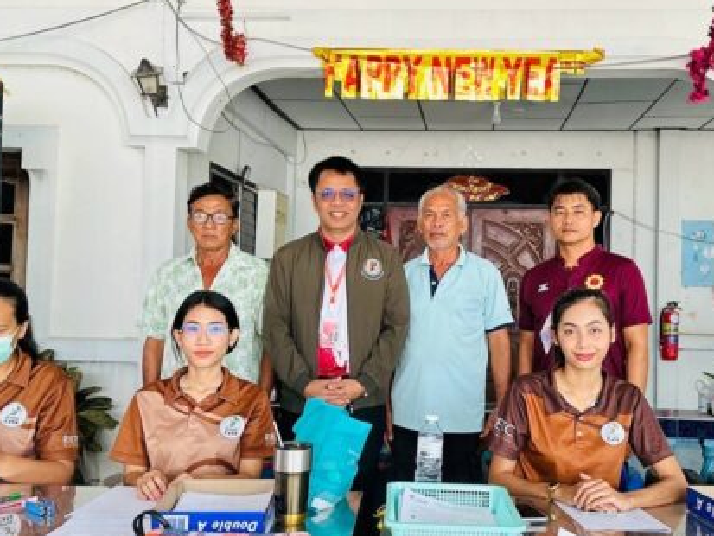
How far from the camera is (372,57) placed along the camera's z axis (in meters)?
4.20

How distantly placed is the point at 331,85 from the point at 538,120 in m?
2.76

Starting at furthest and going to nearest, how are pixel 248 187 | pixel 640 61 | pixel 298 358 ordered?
pixel 248 187
pixel 640 61
pixel 298 358

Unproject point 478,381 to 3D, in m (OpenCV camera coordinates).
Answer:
(0.46, 0.43, 3.03)

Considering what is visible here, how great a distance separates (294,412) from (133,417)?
79cm

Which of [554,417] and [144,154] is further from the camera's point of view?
[144,154]

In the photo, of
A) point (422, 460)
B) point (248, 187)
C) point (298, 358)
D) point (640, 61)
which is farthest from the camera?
point (248, 187)

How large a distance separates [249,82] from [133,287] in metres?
1.29

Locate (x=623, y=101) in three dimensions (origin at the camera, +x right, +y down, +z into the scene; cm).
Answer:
(196, -123, 576)

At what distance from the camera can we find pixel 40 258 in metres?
4.54

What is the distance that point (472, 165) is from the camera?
7018mm

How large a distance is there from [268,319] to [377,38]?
2.03 meters

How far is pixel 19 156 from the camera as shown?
4.90 meters

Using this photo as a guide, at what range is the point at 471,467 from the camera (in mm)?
3078

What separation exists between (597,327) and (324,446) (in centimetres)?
82

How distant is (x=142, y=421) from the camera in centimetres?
229

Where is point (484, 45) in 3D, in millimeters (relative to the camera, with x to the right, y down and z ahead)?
(685, -1188, 4236)

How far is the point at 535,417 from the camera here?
2.19 m

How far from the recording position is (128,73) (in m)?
4.47

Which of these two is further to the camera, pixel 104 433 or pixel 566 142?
pixel 566 142

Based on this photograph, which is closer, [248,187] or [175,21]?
[175,21]

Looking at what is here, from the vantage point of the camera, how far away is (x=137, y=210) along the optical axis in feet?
14.7

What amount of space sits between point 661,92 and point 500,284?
3077 mm
